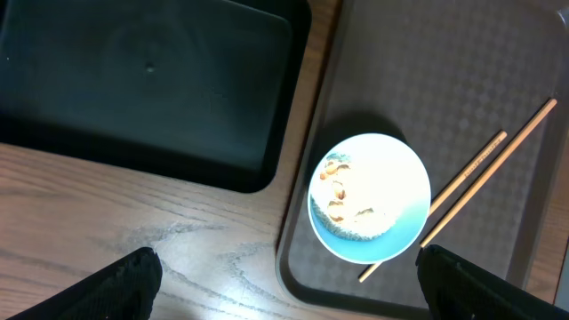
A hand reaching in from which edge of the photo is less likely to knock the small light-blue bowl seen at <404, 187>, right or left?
Left.
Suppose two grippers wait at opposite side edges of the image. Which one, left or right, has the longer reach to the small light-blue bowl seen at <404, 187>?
Left.
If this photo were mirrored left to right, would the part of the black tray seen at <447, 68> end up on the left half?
Yes.
